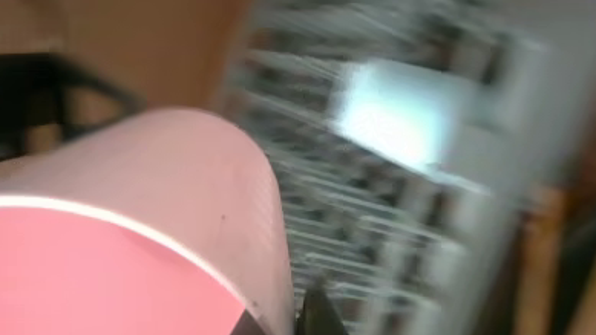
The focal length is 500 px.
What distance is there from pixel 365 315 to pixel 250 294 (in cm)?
25.4

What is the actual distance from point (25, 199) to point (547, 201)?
322 mm

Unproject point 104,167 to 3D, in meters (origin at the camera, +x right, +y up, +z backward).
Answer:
(-0.032, 0.000, -0.081)

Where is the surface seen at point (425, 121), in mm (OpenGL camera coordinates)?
(78, 29, -307)

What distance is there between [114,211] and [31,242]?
0.055 meters

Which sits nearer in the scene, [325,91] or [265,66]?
[325,91]

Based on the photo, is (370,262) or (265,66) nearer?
(370,262)

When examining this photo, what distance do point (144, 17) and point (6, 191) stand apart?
2.795 ft

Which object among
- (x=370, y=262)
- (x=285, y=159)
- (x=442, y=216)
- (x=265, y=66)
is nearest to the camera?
(x=442, y=216)

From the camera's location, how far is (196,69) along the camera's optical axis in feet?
2.965

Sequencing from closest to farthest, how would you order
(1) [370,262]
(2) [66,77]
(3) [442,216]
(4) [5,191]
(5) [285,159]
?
(4) [5,191] → (2) [66,77] → (3) [442,216] → (1) [370,262] → (5) [285,159]

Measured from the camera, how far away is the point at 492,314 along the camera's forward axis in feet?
1.067

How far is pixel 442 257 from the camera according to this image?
319mm

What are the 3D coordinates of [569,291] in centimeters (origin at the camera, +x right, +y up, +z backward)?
(15.7, -7.2, -29.5)

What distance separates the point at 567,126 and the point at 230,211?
306 mm

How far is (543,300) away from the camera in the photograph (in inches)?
11.75

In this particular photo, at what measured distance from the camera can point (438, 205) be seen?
317mm

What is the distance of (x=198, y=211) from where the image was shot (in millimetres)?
78

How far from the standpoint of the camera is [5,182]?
7.0 centimetres

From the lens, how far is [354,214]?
491 millimetres

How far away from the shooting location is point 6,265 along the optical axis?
105 mm

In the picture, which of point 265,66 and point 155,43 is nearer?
point 265,66
